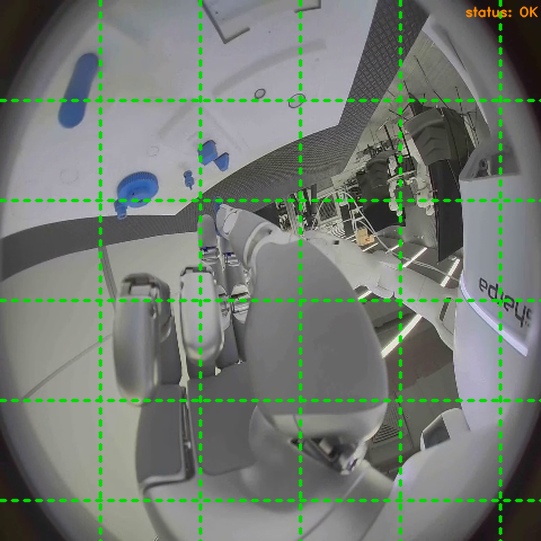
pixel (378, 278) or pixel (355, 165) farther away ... Pixel (355, 165).
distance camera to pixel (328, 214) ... 2.4 m.
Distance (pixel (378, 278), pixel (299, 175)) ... 0.3 m.
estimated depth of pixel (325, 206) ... 2.4 m.
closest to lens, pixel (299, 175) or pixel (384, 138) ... Pixel (299, 175).
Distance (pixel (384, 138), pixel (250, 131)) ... 2.6 m.
